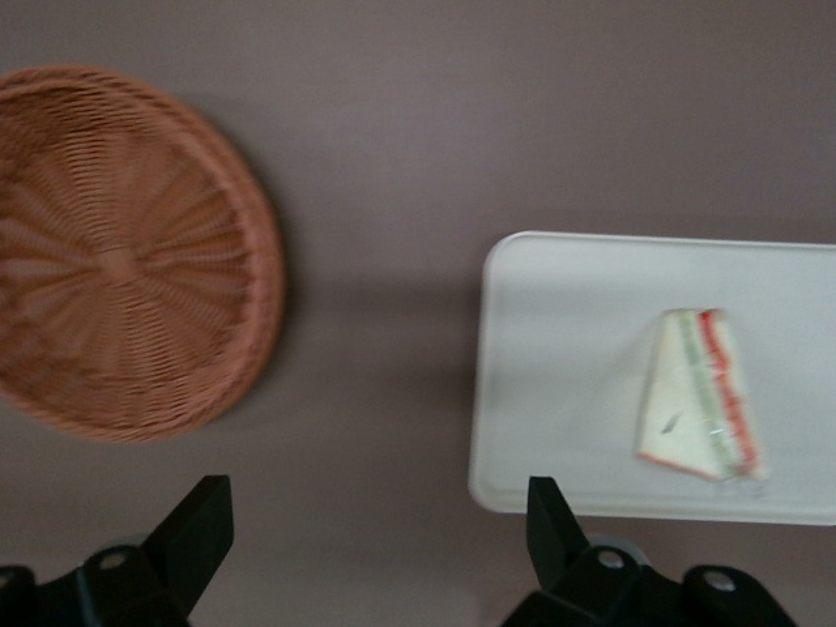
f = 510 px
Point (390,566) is 0.0 inches above the table.
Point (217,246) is 0.7 inches above the table.
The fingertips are 11.6 inches off the table.
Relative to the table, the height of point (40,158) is 0.7 inches.
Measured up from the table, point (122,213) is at 0.6 inches.
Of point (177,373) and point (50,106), point (177,373) is lower.
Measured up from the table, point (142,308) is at 0.6 inches.
